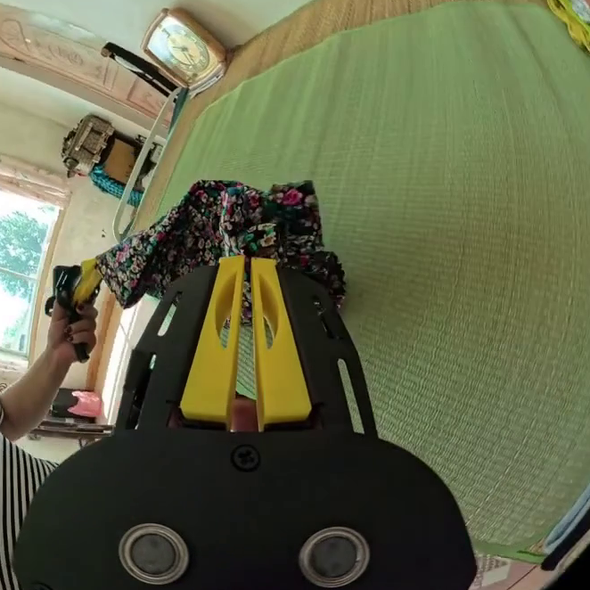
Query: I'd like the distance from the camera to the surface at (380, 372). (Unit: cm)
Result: 23.4
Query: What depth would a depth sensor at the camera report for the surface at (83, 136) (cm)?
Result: 122.8
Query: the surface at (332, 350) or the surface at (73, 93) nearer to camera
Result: surface at (332, 350)
